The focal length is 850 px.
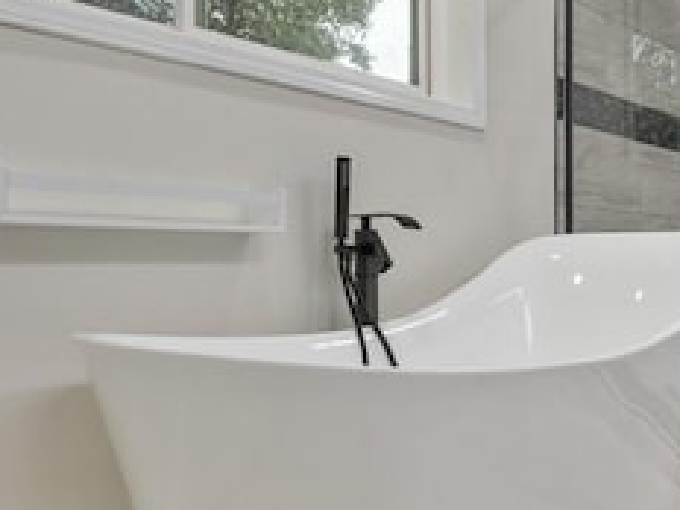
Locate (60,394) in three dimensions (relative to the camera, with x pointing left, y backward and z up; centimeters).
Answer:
(49, -161, -25)

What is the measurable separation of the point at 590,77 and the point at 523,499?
201cm

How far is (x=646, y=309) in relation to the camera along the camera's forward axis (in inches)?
83.3

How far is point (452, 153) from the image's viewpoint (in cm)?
244

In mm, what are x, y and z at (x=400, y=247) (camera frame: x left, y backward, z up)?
(-172, -2274, 18)

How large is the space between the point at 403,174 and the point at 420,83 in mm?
396

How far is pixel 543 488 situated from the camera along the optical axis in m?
1.32

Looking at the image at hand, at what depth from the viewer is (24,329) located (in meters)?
1.58

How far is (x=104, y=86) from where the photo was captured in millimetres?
1689

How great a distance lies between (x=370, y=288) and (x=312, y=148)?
14.2 inches

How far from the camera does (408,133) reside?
2301 mm

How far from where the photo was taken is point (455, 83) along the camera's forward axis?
2.51 meters

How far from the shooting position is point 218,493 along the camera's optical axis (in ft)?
3.85

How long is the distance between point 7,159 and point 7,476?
1.78 ft

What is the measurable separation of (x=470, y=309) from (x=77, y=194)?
3.42ft

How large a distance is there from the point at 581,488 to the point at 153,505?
0.69 metres

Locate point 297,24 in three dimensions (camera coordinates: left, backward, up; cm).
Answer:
(9, -220, 58)

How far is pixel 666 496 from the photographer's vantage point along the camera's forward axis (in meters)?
1.66
